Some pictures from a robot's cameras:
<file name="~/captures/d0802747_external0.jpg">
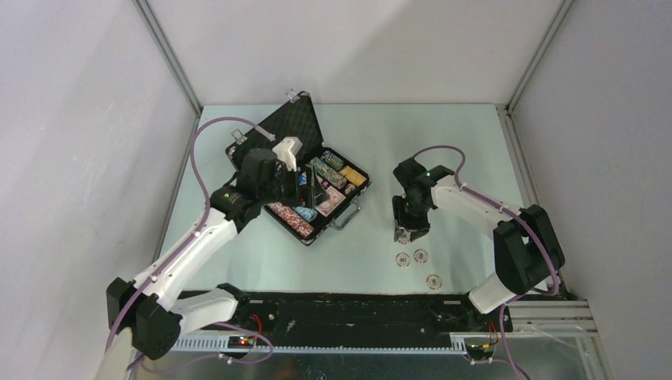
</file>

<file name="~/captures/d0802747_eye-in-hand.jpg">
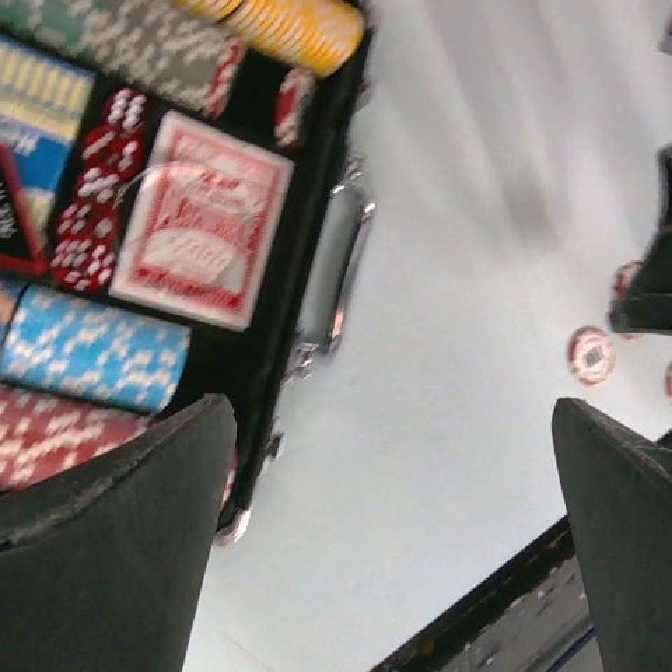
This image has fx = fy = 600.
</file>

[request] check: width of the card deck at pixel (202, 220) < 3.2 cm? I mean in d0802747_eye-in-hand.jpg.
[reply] nope
